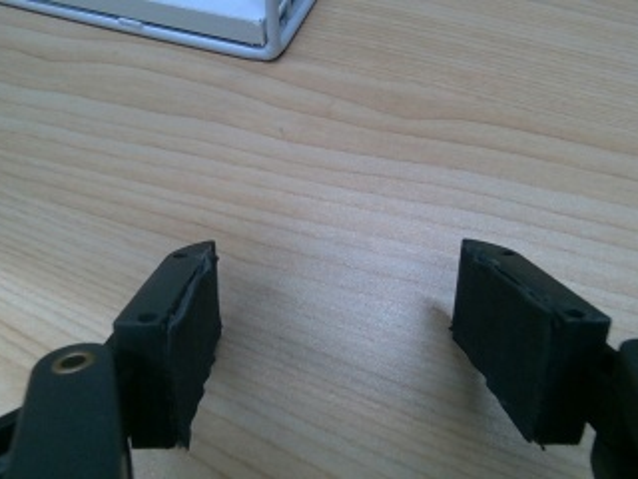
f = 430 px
The spot at (499, 320) lies at roughly 77 millimetres from the camera.
The range from the camera to the spot at (477, 354) is 85 millimetres.
From the lens, the spot at (272, 322) is about 108 millimetres away.
The picture puts the spot at (144, 246) at a depth of 118 millimetres.
Of the spot at (280, 244) and the spot at (371, 72), the one farther from the camera is the spot at (371, 72).
The distance between the lens and the spot at (581, 394) is 67 millimetres.
Measured in 3D, the distance from the spot at (371, 72) to the spot at (144, 246) is 99 millimetres.
